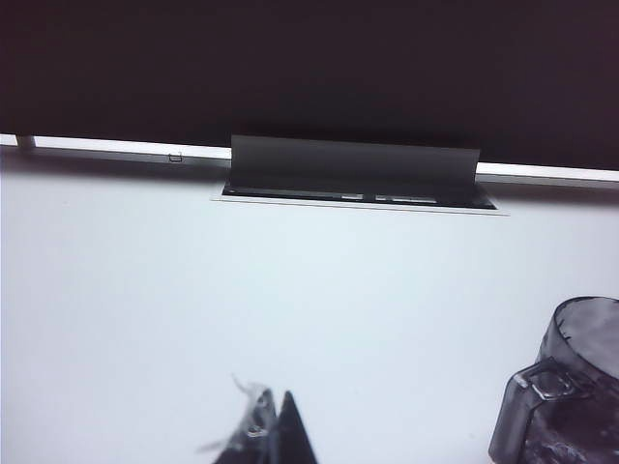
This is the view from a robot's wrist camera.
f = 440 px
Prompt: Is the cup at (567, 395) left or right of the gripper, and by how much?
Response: right: 12.7 cm

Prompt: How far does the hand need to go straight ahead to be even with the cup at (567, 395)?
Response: around 8.2 cm

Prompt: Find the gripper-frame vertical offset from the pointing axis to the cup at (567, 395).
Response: down: 9.0 cm

